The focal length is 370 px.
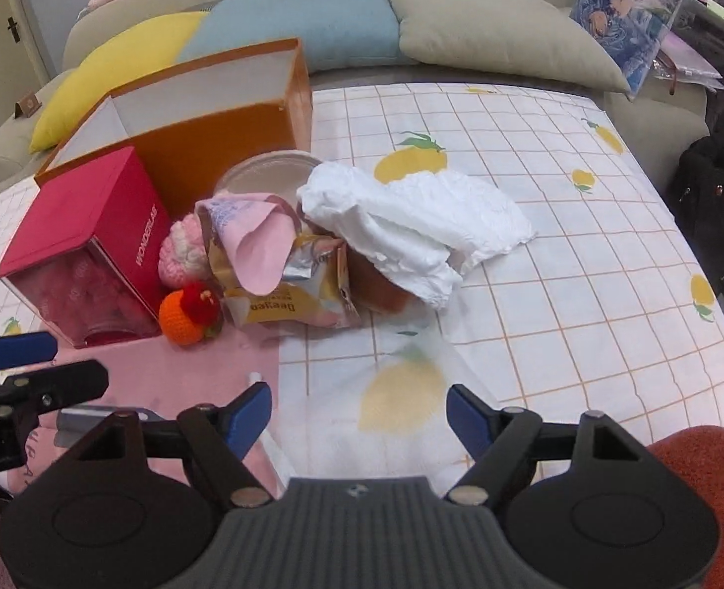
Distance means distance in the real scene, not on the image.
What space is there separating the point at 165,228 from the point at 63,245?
12.4cm

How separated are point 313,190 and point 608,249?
0.277 metres

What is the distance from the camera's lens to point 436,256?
228mm

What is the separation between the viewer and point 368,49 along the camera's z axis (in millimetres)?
510

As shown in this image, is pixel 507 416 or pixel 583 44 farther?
pixel 583 44

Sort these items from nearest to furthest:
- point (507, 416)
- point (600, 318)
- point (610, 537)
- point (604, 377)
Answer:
point (610, 537) → point (507, 416) → point (604, 377) → point (600, 318)

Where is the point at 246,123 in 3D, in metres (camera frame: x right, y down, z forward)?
(-0.093, -0.139, 0.270)

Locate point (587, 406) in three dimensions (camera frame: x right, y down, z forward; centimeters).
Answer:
(15.9, 7.8, 22.0)

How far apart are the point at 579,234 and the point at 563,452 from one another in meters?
0.299

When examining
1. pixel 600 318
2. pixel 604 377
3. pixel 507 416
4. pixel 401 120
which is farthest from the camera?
pixel 401 120

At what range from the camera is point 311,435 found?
8.92 inches

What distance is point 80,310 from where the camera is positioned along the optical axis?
24.0 centimetres

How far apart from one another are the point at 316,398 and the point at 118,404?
16.5cm

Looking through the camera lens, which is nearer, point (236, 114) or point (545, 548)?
point (545, 548)

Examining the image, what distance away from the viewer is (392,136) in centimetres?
41.7

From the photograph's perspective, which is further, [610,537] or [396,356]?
[396,356]

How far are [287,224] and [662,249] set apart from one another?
370mm

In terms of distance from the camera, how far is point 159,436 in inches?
3.08

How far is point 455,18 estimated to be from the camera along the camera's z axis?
0.478m

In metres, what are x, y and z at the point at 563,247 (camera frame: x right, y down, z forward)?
(0.185, -0.044, 0.305)

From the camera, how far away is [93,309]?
0.799 feet

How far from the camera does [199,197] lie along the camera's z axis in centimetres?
32.4

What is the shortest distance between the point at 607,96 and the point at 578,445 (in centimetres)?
76.7
